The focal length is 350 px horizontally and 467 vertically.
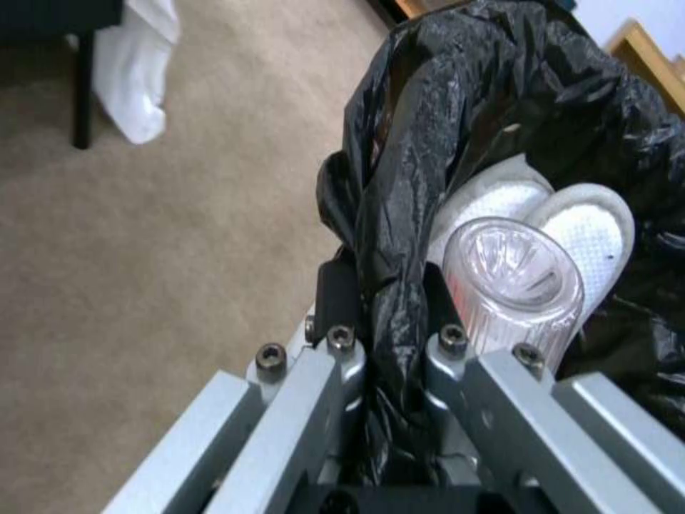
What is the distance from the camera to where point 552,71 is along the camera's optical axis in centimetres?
16.2

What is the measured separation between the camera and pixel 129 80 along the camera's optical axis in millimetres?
599

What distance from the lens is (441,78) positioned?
0.115m

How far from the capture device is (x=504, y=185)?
0.188 meters

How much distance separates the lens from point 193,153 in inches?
28.37

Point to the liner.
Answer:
(393, 285)

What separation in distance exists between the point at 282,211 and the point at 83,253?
38.0cm

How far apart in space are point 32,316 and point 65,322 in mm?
35

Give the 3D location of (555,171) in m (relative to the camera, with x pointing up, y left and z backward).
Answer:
(0.036, -0.121, -0.197)

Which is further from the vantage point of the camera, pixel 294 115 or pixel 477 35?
pixel 294 115

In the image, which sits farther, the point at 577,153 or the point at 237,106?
the point at 237,106

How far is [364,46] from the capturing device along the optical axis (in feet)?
4.864

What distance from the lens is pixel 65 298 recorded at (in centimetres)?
48.4

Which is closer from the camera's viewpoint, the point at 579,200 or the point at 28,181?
the point at 579,200

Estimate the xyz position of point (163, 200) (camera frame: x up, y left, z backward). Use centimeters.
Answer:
(7.7, 33.0, -63.5)

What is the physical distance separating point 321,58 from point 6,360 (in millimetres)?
1061

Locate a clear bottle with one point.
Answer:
(514, 285)

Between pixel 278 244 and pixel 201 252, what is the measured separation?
0.166 metres

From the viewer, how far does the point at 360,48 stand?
144.5 cm
